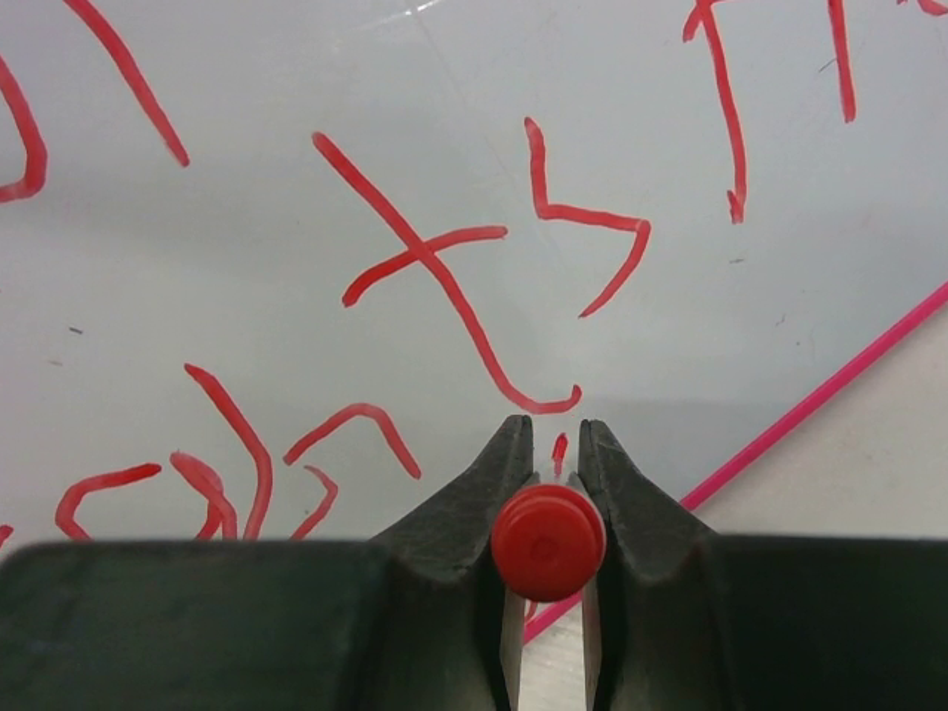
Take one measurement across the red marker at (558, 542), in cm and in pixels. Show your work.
True size ≈ 1.3 cm
Edge pixels: (492, 542), (605, 542)
Size in pixels = 605 - 492 = 113 px
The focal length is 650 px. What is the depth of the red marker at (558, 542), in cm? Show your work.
Depth = focal length · true size / size in pixels = 650 · 1.3 / 113 = 7.5 cm
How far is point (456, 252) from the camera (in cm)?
15.1
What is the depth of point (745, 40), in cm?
15.3
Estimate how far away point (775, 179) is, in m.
0.17
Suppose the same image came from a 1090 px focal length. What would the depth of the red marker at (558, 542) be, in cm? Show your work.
Depth = focal length · true size / size in pixels = 1090 · 1.3 / 113 = 12.5 cm
